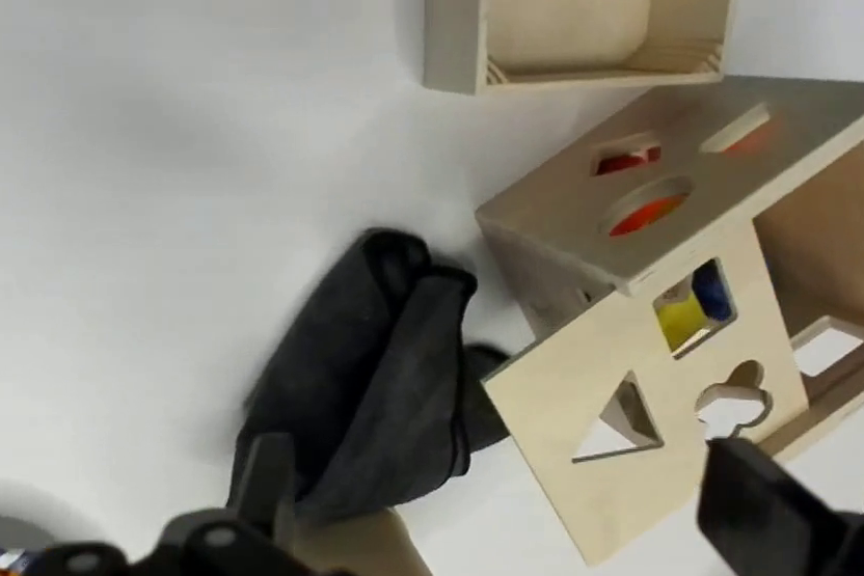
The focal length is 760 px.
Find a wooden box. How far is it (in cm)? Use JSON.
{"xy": [739, 193], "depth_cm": 29.8}
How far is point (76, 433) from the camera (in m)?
0.404
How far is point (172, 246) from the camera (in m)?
0.379
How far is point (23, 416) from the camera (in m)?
0.392
